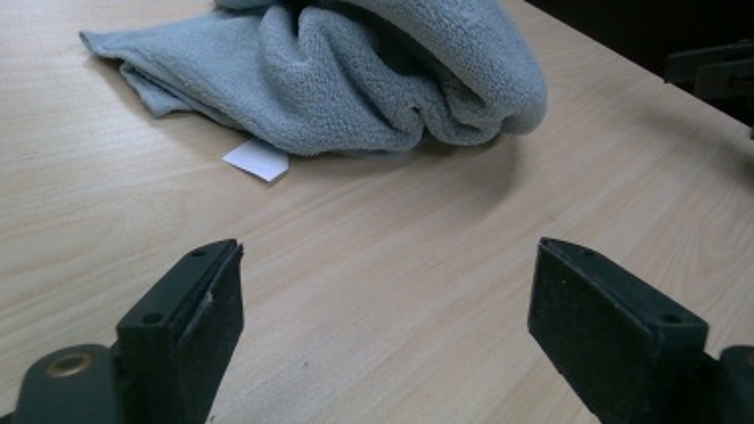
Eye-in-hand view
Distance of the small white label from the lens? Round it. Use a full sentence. The small white label has a depth from the camera of 22 cm.
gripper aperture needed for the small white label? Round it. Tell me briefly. Edge to edge, the small white label spans 3 cm.
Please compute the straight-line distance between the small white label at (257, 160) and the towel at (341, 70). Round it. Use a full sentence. A string stretched from the small white label to the towel would measure 6 cm.
